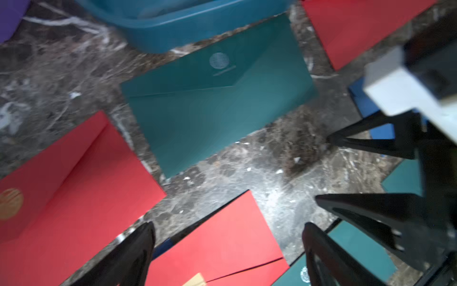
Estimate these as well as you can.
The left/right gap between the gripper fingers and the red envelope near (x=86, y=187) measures 14.3 centimeters to the left.
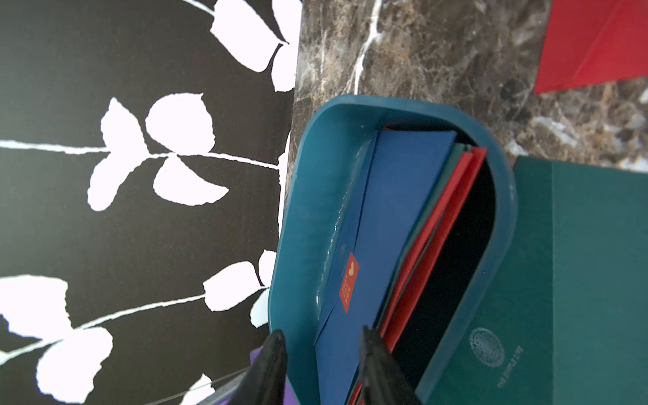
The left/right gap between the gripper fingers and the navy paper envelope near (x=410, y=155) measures 5.1 centimeters to the right.
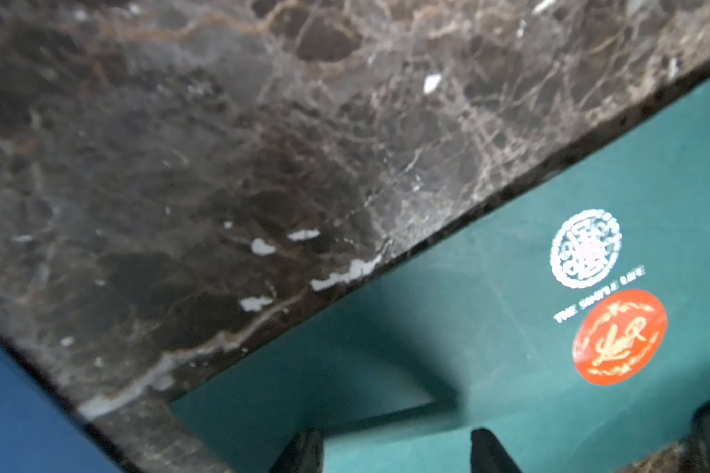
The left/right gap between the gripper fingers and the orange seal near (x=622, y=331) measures 7.1 centimeters to the right.
